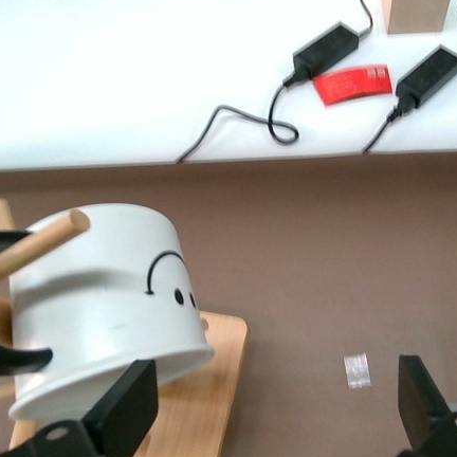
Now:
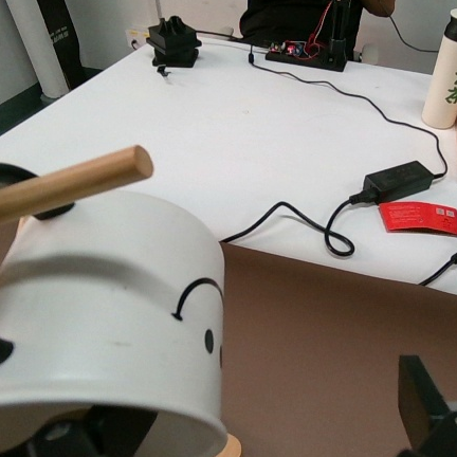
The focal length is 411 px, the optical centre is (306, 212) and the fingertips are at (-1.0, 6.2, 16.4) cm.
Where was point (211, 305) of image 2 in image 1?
[172, 270]
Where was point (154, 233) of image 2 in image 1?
[110, 237]
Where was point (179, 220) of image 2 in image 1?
[124, 216]
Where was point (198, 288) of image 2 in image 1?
[158, 263]
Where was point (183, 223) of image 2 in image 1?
[129, 220]
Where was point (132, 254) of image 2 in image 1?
[100, 261]
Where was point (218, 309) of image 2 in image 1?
[179, 269]
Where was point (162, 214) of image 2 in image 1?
[109, 217]
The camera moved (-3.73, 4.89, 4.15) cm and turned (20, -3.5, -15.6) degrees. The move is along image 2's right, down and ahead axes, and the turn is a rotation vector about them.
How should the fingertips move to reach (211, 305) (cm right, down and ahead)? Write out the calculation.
Match in image 1: (172, 270)
Lens distortion: small
Corrected for the turn = (172, 270) rotated by (-20, 3.5, 15.6) degrees = (155, 385)
Shift in y = 385 − 305 = 80 px
Pixels from centre = 385 − 212 = 173 px
Depth = (focal length × move down − pixels from centre × move ahead) / shift = (411 × 4.89 − 173 × 4.15) / 80 = (2009.79 − 717.95) / 80 = 1291.84 / 80 = 16.1 cm
Right of the camera = (x − centre x) × depth / focal length = (211 − 306) × 16.1 / 411 = -3.7 cm
Down from the camera = (y − centre y) × depth / focal length = (305 − 212) × 16.1 / 411 = 3.6 cm
Offset = (right, down, depth) − fingertips = (-3.7, 3.6, 16.1) − (-1.0, 6.2, 16.4) = (-2.7, -2.6, -0.3) cm
Between the fingers? no
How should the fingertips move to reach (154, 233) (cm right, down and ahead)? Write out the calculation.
Match in image 1: (110, 237)
Lens distortion: small
Corrected for the turn = (110, 237) rotated by (-20, 3.5, 15.6) degrees = (110, 331)
Shift in y = 331 − 233 = 98 px
Pixels from centre = 331 − 212 = 119 px
Depth = (focal length × move down − pixels from centre × move ahead) / shift = (411 × 4.89 − 119 × 4.15) / 98 = (2009.79 − 493.85) / 98 = 1515.94 / 98 = 15.5 cm
Right of the camera = (x − centre x) × depth / focal length = (154 − 306) × 15.5 / 411 = -5.7 cm
Down from the camera = (y − centre y) × depth / focal length = (233 − 212) × 15.5 / 411 = 0.8 cm
Offset = (right, down, depth) − fingertips = (-5.7, 0.8, 15.5) − (-1.0, 6.2, 16.4) = (-4.7, -5.4, -0.9) cm
Between the fingers? no
